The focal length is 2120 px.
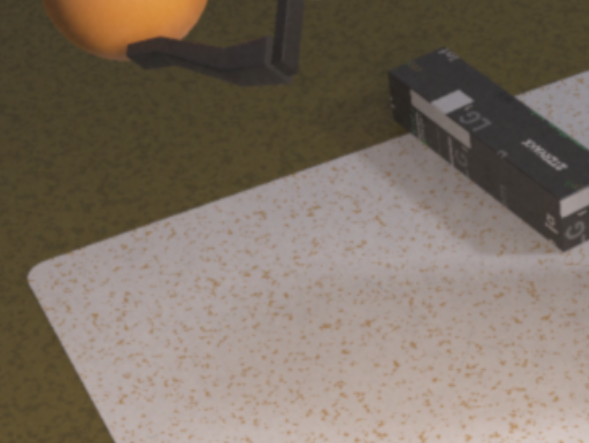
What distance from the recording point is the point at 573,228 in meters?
1.181

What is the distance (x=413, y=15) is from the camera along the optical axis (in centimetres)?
141.6

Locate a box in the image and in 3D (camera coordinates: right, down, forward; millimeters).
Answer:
(507,149), at (121, -41, 1210)

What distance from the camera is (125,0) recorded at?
90.7 cm

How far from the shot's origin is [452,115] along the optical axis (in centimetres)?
124.5

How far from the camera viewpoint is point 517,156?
47.40 inches

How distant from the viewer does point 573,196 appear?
3.835 feet
